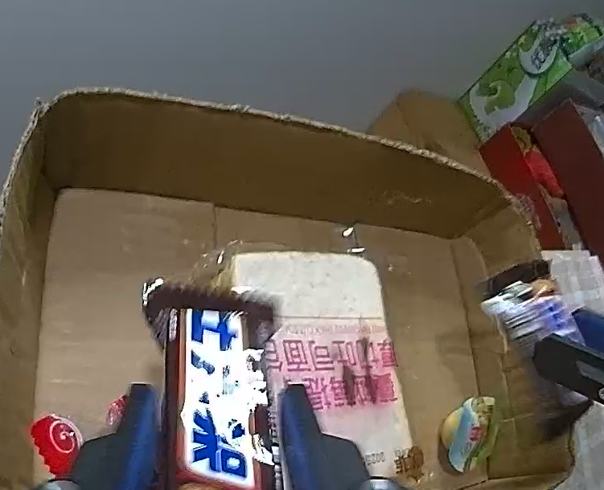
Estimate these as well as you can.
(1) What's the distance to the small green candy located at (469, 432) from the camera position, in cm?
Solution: Looks like 23.0 cm.
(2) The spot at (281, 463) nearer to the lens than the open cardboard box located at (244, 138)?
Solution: yep
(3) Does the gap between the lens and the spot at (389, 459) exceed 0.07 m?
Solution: yep
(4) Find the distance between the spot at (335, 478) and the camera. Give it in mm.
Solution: The spot at (335, 478) sits about 85 mm away.
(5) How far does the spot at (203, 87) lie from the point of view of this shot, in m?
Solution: Looks like 0.708 m.
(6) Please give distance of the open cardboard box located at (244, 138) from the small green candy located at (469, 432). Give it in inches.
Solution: I'd say 7.1 in.
